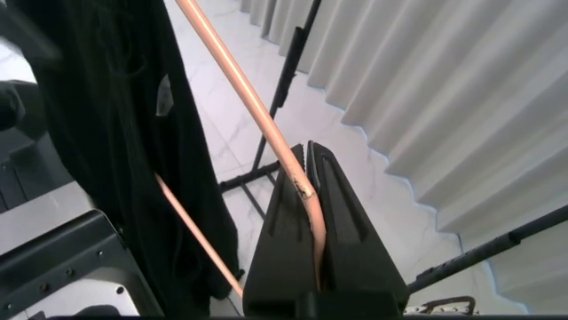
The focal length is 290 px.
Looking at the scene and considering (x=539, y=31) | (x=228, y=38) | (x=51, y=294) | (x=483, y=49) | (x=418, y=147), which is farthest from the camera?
(x=228, y=38)

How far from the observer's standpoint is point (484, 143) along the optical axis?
1.186 meters

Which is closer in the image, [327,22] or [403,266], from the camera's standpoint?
[403,266]

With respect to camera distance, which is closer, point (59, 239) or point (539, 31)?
point (59, 239)

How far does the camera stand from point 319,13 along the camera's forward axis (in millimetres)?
1665

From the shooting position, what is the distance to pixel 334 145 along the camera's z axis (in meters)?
1.638

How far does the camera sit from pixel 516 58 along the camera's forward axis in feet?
3.382

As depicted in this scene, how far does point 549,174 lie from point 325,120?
1.059 meters

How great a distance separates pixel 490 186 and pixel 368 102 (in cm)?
73.2

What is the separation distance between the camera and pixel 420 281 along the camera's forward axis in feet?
2.454

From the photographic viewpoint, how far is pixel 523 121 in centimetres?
106.8

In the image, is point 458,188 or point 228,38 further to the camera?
point 228,38

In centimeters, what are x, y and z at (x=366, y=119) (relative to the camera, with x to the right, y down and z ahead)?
(50.2, -24.9, 172.7)

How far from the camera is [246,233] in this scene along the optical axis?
3.924 ft

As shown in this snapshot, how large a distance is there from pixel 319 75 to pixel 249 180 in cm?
90.5

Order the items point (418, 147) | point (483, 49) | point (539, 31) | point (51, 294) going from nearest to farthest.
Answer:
point (51, 294)
point (539, 31)
point (483, 49)
point (418, 147)

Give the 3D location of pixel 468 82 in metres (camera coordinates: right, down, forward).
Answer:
(0.769, -0.327, 1.178)

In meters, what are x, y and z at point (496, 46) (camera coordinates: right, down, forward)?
(0.805, -0.431, 1.067)

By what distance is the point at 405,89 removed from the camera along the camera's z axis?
4.668ft

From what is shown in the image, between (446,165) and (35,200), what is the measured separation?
1.490 metres

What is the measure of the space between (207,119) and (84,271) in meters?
1.238

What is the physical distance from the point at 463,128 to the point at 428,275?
82.6 cm

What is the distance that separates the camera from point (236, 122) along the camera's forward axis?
1.564m
